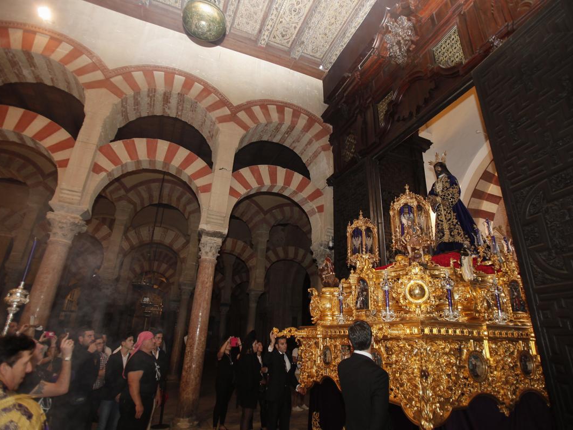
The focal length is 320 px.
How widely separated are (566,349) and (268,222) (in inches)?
303

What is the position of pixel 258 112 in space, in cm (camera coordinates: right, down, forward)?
(-52, -193, 601)

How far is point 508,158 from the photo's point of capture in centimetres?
251

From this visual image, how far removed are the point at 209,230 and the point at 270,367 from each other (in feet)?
7.67

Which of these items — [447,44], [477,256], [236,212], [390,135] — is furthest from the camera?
[236,212]

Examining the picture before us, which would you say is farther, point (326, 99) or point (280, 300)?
point (280, 300)

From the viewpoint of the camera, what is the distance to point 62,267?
14.4 ft

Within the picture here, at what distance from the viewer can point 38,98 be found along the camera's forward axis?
6.82m

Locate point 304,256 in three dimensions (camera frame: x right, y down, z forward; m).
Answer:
(0.60, 1.34, 10.23)

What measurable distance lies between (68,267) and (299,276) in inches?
283

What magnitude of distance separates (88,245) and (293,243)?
6.56m

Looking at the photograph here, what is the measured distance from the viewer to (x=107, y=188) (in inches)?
319

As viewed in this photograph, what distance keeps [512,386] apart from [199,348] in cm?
369

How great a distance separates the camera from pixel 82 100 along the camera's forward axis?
529 centimetres

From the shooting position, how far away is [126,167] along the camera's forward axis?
517 cm

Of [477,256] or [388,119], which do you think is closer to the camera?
[477,256]

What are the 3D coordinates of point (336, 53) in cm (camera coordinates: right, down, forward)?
(102, -323, 634)

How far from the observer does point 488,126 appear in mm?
2770

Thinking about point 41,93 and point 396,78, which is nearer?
point 396,78

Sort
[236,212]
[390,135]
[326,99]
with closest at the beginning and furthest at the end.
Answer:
[390,135]
[326,99]
[236,212]

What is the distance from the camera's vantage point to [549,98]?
2.33 m

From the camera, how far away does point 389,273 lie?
264cm

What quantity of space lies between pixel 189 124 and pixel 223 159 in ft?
5.74
